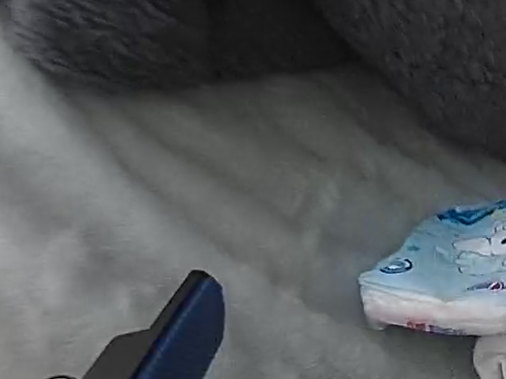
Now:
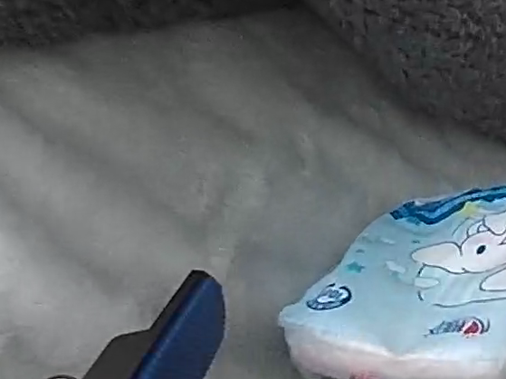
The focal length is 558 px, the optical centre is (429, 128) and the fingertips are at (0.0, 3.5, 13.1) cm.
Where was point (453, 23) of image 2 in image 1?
[474, 73]
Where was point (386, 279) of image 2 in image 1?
[436, 258]
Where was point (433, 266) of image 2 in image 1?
[469, 252]
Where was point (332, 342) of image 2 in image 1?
[398, 294]
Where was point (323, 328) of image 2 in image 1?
[392, 285]
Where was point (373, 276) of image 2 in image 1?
[426, 254]
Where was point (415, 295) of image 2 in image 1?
[457, 268]
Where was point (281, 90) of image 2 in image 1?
[348, 125]
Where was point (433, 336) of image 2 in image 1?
[469, 291]
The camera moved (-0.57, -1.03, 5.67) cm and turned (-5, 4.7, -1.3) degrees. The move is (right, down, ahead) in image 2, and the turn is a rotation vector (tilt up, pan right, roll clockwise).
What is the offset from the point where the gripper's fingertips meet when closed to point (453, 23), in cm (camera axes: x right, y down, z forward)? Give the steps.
Same point in image 1: (474, 73)
Lens distortion: small
Corrected for the turn = (474, 73) rotated by (5, -4.7, 1.3) degrees = (430, 24)
Shift in x = 430 - 453 = -23 px
Pixels from centre = 430 - 429 = 1 px
Depth = (focal length × move right - pixels from centre × move ahead) / shift = (558 × (-0.57) - 1 × 5.67) / (-23) = (-318.06 - 5.67) / (-23) = -323.73 / (-23) = 14.1 cm
Right of the camera = (x - centre x) × depth / focal length = (453 - 429) × 14.1 / 558 = 0.6 cm
Down from the camera = (y - centre y) × depth / focal length = (23 - 128) × 14.1 / 558 = -2.7 cm
Offset = (right, down, depth) - fingertips = (0.6, -2.7, 14.1) - (0.0, 3.5, 13.1) = (0.6, -6.2, 1.0) cm
Is that point where the fingertips would close? no
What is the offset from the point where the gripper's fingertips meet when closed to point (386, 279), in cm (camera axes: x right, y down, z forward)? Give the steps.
Same point in image 1: (436, 258)
Lens distortion: small
Corrected for the turn = (436, 258) rotated by (5, -4.7, 1.3) degrees = (388, 207)
Shift in y = 207 - 279 = -72 px
Pixels from centre = 207 - 128 = 79 px
Depth = (focal length × move down - pixels from centre × move ahead) / shift = (558 × (-1.03) - 79 × 5.67) / (-72) = (-574.74 - 447.93) / (-72) = -1022.67 / (-72) = 14.2 cm
Right of the camera ≈ -1.1 cm
Down from the camera ≈ 4.0 cm
Offset = (right, down, depth) - fingertips = (-1.1, 4.0, 14.2) - (0.0, 3.5, 13.1) = (-1.1, 0.5, 1.1) cm
Is that point where the fingertips would close? maybe
